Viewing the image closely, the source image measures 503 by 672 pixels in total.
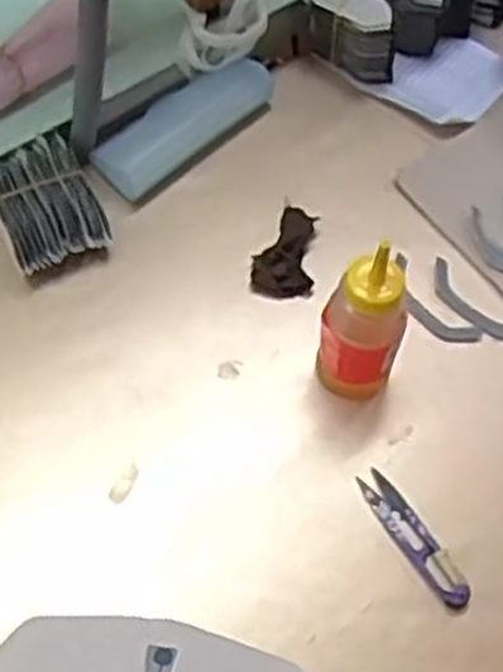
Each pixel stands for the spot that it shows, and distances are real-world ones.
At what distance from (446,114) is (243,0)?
0.184 meters

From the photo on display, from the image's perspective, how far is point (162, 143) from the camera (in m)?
0.744

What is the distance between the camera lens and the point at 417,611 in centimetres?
58.1

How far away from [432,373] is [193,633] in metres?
0.242

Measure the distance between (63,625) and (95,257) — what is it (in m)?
0.265

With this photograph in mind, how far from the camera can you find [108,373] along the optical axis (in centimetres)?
65.1

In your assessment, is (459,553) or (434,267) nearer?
(459,553)

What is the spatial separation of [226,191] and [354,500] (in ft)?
0.847

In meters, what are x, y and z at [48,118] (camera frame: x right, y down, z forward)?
(-0.151, -0.161, 0.716)

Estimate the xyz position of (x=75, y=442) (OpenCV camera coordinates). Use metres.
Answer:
(-0.117, 0.070, 0.626)

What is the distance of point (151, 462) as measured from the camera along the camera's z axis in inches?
24.50

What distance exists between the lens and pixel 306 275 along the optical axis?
2.273 feet

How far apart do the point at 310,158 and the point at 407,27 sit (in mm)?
137

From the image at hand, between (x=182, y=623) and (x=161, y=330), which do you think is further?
(x=161, y=330)

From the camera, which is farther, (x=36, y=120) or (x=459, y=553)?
(x=36, y=120)

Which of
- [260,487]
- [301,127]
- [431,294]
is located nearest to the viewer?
[260,487]

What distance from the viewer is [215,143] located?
2.478 ft

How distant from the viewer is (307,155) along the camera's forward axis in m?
0.749

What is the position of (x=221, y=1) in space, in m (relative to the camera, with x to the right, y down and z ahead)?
(-0.024, -0.269, 0.786)

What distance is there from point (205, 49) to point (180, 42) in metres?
0.021

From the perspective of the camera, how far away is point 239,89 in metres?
0.765

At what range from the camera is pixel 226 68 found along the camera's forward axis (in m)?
0.759

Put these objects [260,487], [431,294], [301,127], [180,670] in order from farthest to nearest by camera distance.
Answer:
[301,127], [431,294], [260,487], [180,670]
